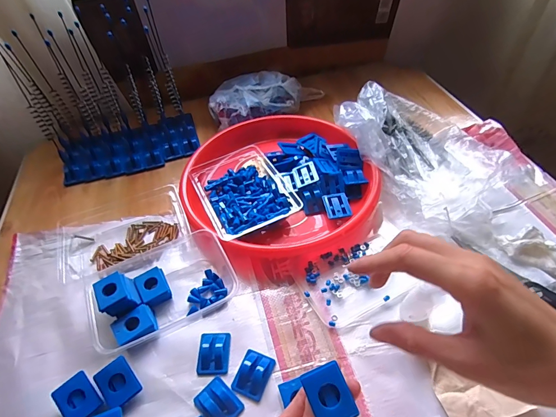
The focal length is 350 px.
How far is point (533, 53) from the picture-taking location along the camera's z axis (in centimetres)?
90.4

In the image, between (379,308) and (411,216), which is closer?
(379,308)

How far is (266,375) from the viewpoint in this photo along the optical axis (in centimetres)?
37.2

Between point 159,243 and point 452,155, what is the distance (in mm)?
457

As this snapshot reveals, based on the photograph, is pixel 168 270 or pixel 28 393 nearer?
pixel 28 393

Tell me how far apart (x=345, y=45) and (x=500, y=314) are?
2.451ft

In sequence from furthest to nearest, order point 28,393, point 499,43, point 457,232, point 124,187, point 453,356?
point 499,43 > point 124,187 > point 457,232 > point 28,393 > point 453,356

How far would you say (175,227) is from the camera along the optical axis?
0.524 metres

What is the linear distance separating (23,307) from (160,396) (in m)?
0.234

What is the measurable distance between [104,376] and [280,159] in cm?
39.4

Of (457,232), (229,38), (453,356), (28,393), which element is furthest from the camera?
(229,38)

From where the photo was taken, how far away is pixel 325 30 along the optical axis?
2.527 ft

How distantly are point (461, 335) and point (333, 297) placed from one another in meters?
0.223

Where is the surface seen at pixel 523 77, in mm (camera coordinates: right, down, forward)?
(670, -356, 952)

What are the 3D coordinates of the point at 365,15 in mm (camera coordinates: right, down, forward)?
(188, -415, 750)

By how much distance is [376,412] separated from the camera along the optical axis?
343 millimetres

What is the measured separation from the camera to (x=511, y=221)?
49.1 centimetres

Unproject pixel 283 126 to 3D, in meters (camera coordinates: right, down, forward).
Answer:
(0.010, -0.151, 0.638)

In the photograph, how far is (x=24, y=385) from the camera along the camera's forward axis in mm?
381

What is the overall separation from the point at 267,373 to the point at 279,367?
14 mm

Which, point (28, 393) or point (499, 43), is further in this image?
point (499, 43)

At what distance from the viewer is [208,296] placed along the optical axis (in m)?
0.438

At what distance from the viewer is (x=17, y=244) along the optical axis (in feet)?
1.682
